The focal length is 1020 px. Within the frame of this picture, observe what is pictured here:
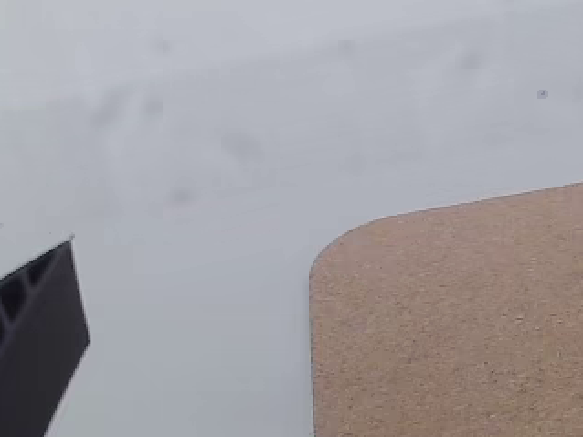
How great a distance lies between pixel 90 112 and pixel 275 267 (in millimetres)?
391

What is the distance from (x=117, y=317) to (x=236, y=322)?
59mm

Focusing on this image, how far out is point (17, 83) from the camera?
0.776 meters

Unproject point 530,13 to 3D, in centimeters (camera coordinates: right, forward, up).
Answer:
(17.8, 73.2, 15.4)

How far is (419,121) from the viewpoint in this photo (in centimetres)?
79.0

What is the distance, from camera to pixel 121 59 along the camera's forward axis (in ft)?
2.505

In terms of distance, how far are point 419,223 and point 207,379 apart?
0.120 metres

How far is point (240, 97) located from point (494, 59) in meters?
0.199

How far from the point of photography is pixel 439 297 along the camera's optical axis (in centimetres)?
40.7

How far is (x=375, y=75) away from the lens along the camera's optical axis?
76.8cm

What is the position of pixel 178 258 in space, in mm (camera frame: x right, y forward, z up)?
(-54, 471, -19)

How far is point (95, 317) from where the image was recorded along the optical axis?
0.450 metres

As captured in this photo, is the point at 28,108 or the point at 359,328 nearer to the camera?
the point at 359,328

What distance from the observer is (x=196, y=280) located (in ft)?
1.491

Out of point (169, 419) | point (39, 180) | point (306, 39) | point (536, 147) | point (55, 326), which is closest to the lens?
point (55, 326)

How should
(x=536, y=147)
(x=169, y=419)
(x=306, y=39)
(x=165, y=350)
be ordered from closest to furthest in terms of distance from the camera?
(x=169, y=419)
(x=165, y=350)
(x=536, y=147)
(x=306, y=39)

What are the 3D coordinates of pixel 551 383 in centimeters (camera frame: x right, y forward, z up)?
(9.4, 35.6, -6.1)

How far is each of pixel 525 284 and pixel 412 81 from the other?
0.392 m

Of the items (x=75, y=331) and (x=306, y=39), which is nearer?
(x=75, y=331)

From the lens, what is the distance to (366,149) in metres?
0.806

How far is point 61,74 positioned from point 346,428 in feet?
1.619

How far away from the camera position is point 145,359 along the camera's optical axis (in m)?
0.420

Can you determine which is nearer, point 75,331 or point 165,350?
point 75,331
